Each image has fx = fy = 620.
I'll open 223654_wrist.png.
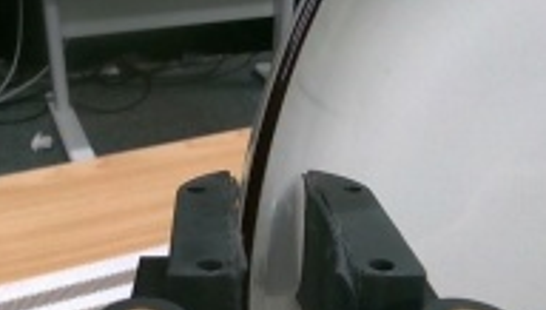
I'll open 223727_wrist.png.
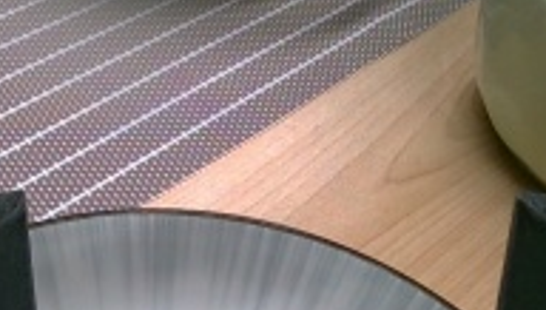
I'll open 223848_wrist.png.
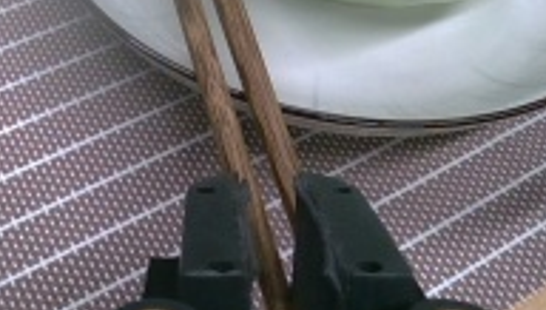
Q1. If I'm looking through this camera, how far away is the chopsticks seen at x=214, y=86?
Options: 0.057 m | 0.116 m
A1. 0.116 m

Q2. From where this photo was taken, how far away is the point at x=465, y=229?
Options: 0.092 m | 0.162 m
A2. 0.162 m

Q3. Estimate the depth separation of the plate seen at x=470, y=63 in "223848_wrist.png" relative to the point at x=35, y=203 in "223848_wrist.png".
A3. 0.031 m

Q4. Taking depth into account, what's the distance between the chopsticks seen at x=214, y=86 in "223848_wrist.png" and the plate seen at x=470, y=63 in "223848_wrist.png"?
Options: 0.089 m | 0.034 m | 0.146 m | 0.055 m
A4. 0.089 m

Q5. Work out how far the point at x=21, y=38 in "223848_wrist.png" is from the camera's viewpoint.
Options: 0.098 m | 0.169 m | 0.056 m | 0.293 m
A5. 0.169 m

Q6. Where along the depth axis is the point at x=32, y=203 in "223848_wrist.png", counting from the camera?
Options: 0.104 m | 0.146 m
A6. 0.146 m

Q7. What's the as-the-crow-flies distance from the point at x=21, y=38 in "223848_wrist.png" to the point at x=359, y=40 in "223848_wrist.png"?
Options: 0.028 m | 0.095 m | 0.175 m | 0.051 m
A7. 0.095 m

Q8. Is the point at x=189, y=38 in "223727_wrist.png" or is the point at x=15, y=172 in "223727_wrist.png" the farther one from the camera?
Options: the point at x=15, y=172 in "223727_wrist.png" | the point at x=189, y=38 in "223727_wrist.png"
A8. the point at x=189, y=38 in "223727_wrist.png"

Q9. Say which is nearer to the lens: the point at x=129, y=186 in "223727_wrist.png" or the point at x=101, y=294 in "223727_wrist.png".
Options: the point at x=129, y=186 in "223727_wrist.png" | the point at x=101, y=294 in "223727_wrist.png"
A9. the point at x=101, y=294 in "223727_wrist.png"

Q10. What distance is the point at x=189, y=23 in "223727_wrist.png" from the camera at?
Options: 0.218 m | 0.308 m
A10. 0.218 m

